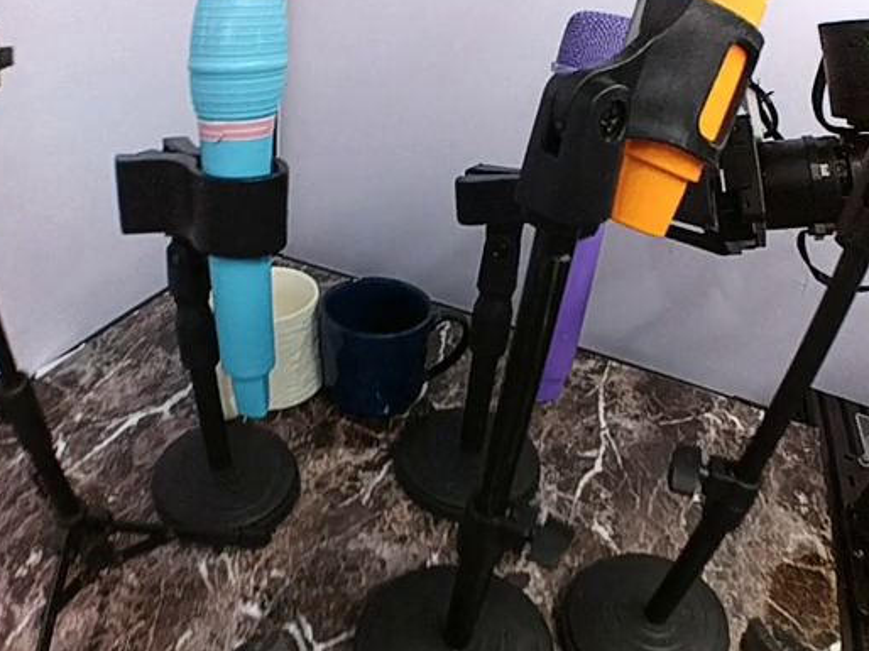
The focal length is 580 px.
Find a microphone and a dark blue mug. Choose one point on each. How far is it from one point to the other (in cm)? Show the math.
Microphone: pixel (240, 24), depth ~ 18.9 cm
Dark blue mug: pixel (384, 374), depth ~ 43.6 cm
Offset across the image ~ 14.6 cm
Depth offset = 43.6 - 18.9 = 24.7 cm
Total distance = sqrt(offset across the image**2 + depth offset**2) = sqrt(14.6**2 + 24.7**2) = 28.7 cm
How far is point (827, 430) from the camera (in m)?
0.547
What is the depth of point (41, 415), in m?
0.222
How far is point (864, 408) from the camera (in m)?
0.592
